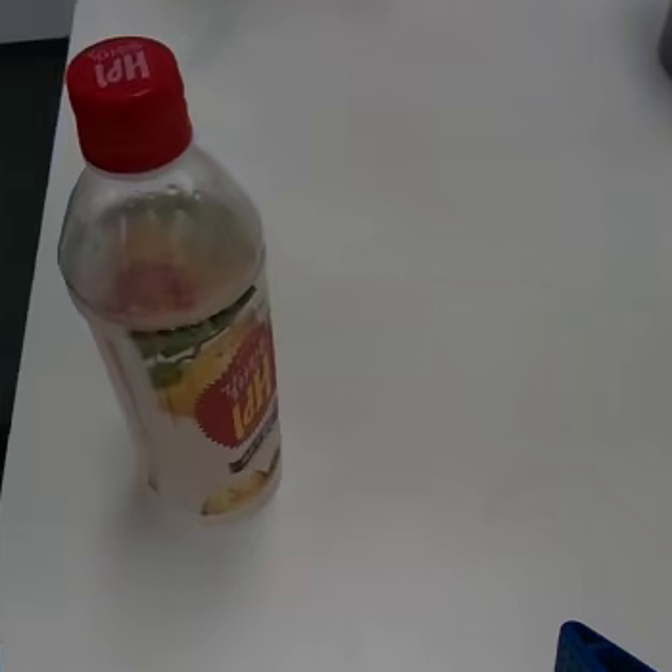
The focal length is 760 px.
Question: Please check if the plastic bottle's width goes beyond 10cm.
Answer: Nope

Question: Tell me the distance from the viewpoint to the plastic bottle. [cm] Tell me briefly.
Answer: The scene depth at the plastic bottle is 23.1cm.

